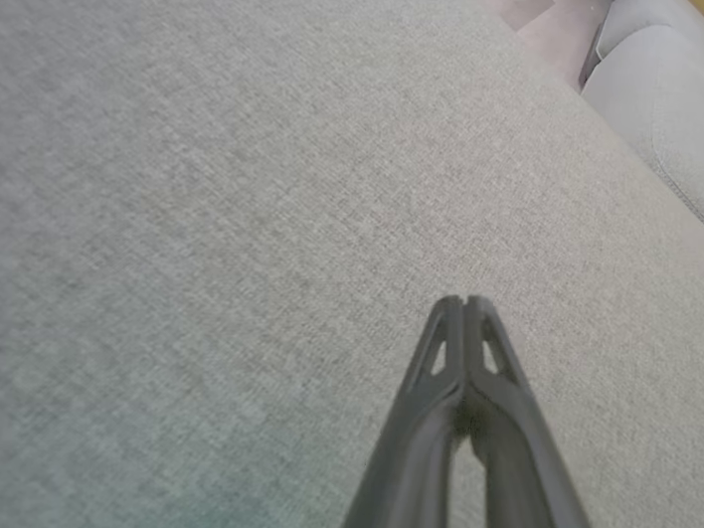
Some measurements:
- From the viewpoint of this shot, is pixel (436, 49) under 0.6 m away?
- yes
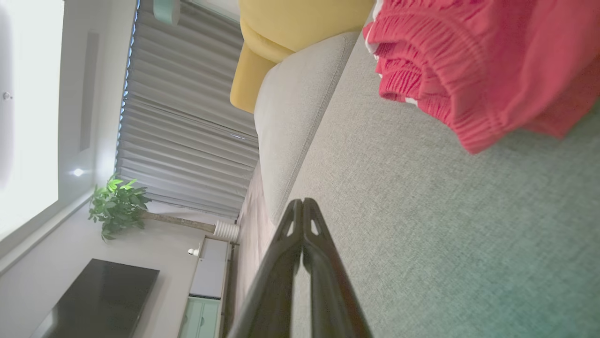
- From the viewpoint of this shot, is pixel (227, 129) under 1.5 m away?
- no
